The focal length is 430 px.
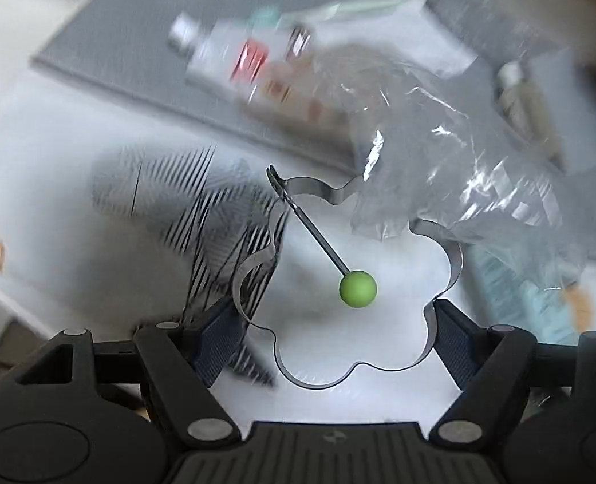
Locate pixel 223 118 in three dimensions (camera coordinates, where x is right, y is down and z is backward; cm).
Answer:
(-4.8, -7.7, -25.8)

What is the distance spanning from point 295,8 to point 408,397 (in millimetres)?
291

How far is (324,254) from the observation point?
0.764 feet

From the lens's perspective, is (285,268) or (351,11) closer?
(285,268)

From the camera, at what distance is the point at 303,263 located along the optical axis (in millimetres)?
229

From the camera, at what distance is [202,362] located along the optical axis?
11.1 centimetres

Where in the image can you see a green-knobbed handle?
(358, 289)

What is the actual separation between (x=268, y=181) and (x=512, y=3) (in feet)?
1.119

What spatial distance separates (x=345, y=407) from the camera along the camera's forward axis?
19.7 cm

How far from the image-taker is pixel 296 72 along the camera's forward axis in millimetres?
280

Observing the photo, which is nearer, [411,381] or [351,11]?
[411,381]

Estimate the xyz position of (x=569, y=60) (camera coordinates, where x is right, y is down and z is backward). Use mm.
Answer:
(265, -175, -326)

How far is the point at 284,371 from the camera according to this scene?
0.653 ft

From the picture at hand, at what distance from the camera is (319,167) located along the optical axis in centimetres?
25.9

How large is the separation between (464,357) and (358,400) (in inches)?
4.05

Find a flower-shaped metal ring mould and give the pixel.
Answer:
(439,274)

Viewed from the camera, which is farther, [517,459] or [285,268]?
[285,268]

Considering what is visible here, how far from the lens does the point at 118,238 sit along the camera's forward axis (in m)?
0.212

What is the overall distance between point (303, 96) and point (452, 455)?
0.839 feet
